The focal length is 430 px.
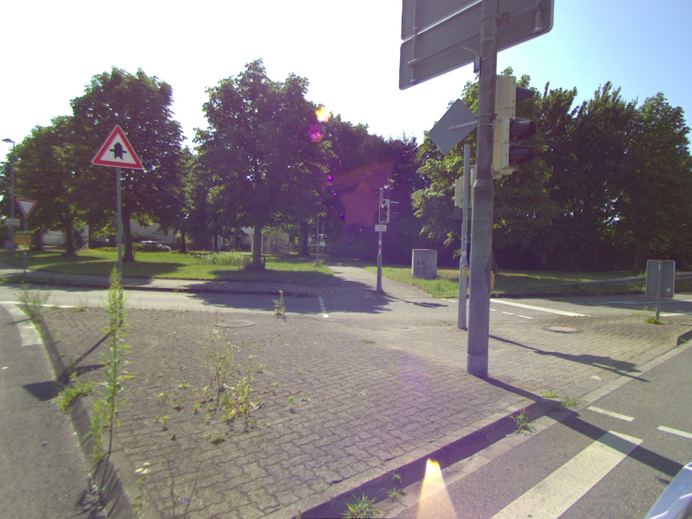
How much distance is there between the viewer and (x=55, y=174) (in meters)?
31.4

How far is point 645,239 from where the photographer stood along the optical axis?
27245mm

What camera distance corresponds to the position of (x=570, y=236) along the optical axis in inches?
1058

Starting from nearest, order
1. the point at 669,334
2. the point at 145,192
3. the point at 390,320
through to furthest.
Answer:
1. the point at 669,334
2. the point at 390,320
3. the point at 145,192

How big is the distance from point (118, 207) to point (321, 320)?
21.3m

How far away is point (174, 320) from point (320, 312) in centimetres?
342

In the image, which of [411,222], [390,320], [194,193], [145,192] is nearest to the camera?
[390,320]

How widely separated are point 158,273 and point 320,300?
9342 millimetres

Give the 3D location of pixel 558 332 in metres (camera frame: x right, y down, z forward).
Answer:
(4.05, 1.33, 8.11)

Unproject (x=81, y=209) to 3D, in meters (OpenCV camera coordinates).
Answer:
(-15.94, -2.93, 26.17)

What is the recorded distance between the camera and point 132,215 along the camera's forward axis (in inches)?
1156

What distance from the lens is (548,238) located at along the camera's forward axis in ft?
86.4

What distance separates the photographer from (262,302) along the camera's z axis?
40.2 feet

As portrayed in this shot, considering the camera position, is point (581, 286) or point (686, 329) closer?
point (686, 329)

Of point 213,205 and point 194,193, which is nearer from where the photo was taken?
point 213,205

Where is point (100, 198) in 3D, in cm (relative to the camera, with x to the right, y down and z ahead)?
(-1428, -340, 2522)

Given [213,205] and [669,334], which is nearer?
[669,334]

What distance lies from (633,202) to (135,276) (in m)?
34.9

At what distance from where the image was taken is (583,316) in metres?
9.34

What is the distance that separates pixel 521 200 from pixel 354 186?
56.1ft

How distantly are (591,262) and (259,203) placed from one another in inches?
953

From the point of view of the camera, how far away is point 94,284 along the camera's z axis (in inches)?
628

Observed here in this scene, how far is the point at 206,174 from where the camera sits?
20.6 metres
